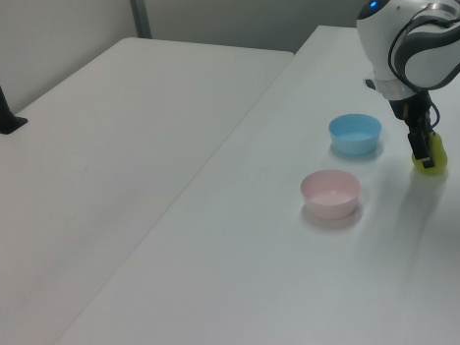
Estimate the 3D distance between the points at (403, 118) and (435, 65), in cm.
21.7
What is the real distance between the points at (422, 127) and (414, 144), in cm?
4.0
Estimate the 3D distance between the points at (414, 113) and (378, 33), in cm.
18.1
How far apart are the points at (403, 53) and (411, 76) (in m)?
0.038
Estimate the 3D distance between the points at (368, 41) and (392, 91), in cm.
10.9
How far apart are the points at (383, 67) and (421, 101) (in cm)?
10.6
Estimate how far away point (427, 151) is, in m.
1.137
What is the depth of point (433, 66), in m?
0.934
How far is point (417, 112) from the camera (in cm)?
112.4
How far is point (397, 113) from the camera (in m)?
1.143
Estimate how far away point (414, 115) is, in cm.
112.9
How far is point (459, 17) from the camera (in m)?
0.994
